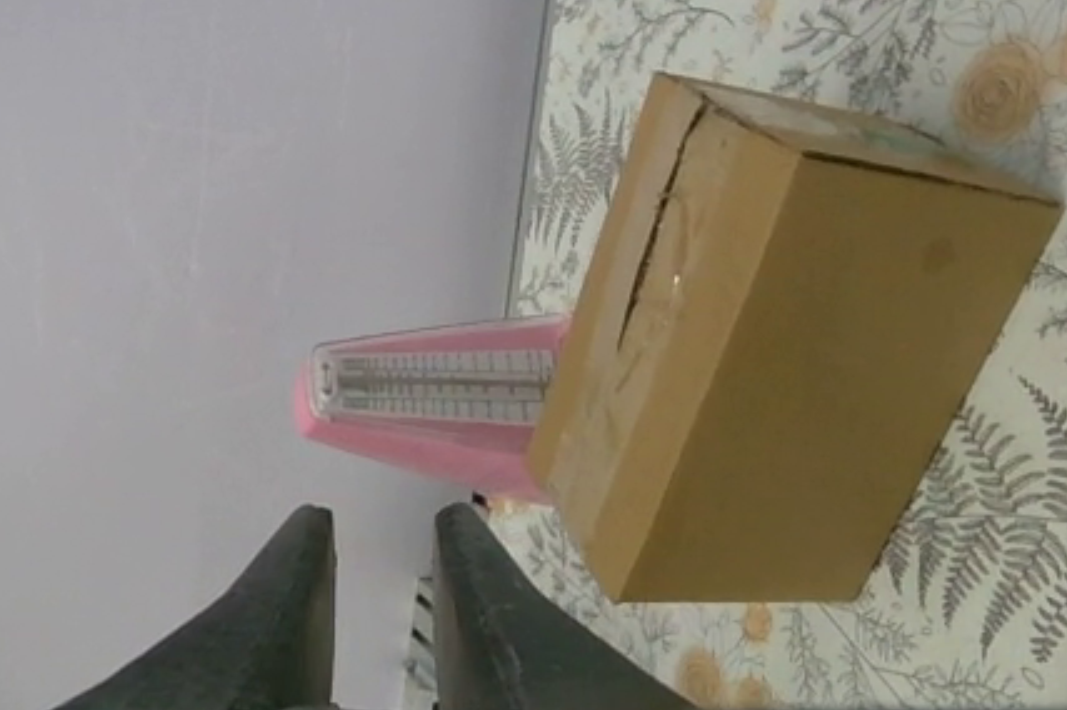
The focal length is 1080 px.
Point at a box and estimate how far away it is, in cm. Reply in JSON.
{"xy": [818, 251], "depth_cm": 35.0}
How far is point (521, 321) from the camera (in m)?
0.57
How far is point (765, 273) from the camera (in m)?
0.35
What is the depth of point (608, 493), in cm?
41.0
